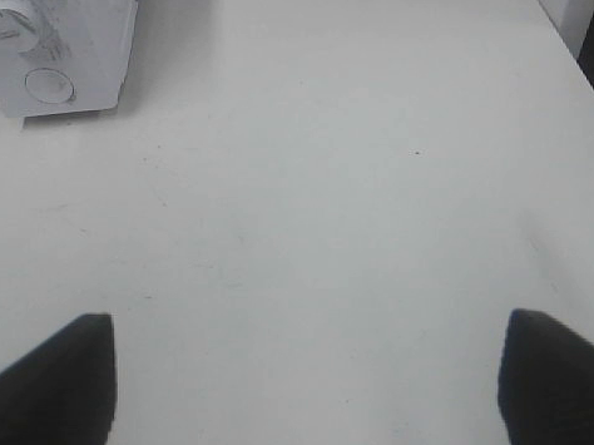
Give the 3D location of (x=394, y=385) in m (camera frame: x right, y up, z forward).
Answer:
(0.056, -0.093, 0.365)

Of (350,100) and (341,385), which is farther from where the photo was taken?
(350,100)

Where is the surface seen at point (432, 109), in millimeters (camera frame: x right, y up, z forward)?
(112, 93, 512)

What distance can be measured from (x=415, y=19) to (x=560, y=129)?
18.7 centimetres

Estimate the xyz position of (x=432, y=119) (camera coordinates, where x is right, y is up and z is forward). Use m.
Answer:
(0.111, 0.084, 0.504)

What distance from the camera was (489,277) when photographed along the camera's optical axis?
405 millimetres

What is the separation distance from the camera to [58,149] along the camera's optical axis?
0.52m

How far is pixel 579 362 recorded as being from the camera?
0.10m

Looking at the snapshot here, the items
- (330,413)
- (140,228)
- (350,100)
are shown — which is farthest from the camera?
(350,100)

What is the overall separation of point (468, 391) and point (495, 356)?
28 mm

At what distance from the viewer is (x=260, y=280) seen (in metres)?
0.42

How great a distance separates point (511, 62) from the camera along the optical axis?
54.6 centimetres

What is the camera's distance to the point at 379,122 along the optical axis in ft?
1.67

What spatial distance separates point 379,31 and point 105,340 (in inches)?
20.62

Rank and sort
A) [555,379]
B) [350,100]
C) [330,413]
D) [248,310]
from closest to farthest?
[555,379]
[330,413]
[248,310]
[350,100]

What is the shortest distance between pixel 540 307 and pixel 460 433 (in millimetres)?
98

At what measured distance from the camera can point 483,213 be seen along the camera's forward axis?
0.44 meters

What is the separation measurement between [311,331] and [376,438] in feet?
0.24

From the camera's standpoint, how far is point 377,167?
0.47m

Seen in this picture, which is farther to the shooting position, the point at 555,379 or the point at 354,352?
the point at 354,352

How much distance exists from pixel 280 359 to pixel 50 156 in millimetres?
267

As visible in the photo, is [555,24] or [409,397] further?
[555,24]

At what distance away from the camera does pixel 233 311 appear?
1.327 feet
